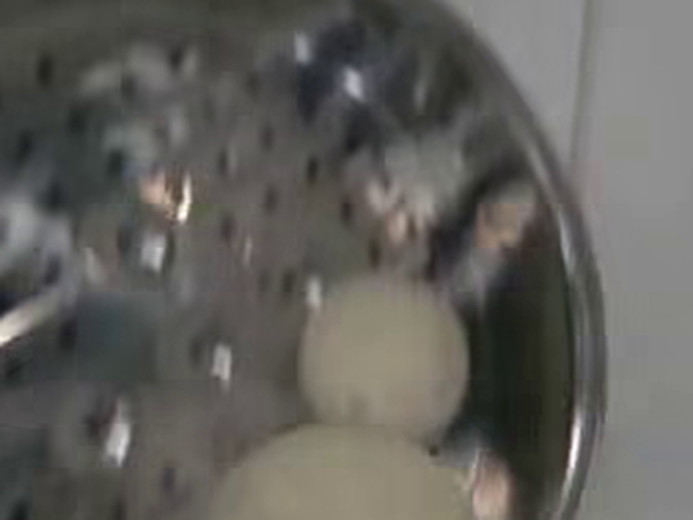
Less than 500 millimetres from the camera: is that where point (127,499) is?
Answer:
Yes
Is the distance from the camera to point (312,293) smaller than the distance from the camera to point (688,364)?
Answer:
Yes
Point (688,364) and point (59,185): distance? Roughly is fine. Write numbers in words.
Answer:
Four hundred seventy-four millimetres
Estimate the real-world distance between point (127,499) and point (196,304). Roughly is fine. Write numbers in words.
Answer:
Eighty-four millimetres
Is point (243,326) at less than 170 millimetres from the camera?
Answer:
No
